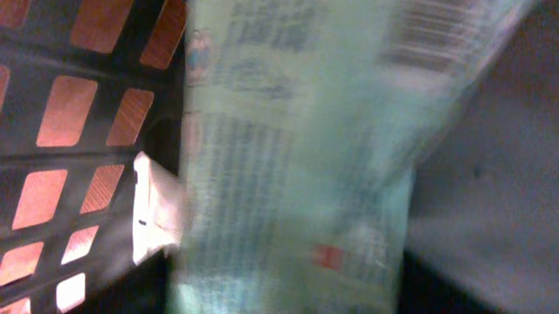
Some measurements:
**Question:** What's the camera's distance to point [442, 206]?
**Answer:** 10.2 cm

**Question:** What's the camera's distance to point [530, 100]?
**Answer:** 8.8 cm

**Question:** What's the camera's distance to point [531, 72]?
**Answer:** 8.7 cm

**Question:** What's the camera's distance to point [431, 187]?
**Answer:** 10.2 cm

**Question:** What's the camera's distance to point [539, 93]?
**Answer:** 8.7 cm

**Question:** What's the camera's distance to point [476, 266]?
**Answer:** 10.1 cm

